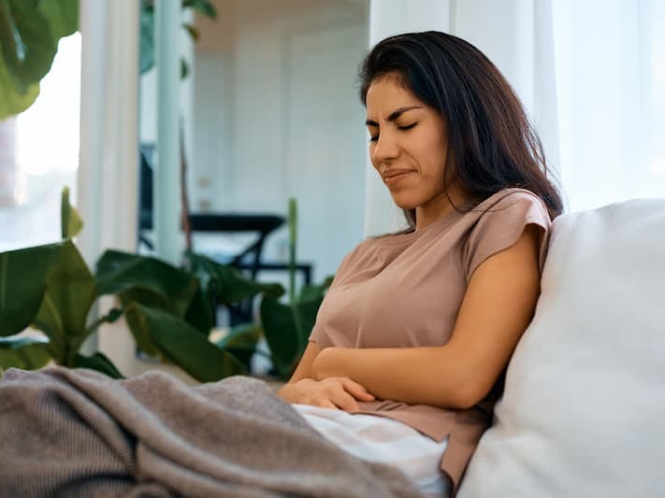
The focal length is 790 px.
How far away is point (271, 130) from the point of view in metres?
4.58

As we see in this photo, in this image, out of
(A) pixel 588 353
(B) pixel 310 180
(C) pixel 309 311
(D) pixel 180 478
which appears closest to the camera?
(D) pixel 180 478

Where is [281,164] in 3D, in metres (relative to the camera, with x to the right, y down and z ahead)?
(-0.29, -0.48, 4.47)

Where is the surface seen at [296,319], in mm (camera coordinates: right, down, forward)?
(-91, 176, 1978)

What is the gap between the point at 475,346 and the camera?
0.95 meters

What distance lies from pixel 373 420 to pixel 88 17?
5.51 feet

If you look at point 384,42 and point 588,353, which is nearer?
point 588,353

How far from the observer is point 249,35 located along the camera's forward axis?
15.4 feet

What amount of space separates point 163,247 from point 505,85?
4.66 feet

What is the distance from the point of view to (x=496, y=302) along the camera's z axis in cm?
97

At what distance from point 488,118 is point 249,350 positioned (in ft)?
4.01

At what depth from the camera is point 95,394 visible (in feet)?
2.55

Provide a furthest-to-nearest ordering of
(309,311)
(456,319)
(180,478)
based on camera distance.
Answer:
1. (309,311)
2. (456,319)
3. (180,478)

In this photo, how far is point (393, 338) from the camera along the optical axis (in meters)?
1.06

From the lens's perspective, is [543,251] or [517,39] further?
[517,39]

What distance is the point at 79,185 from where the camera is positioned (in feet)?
7.20

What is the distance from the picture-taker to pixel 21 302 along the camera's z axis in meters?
1.67

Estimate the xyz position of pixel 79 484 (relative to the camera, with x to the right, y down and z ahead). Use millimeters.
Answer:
(-231, 216, 723)

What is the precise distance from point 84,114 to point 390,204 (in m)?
1.04

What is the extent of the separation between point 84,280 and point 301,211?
7.15ft

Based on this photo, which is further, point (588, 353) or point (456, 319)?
point (456, 319)

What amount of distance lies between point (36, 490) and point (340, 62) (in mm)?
3025

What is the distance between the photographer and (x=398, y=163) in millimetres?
1170
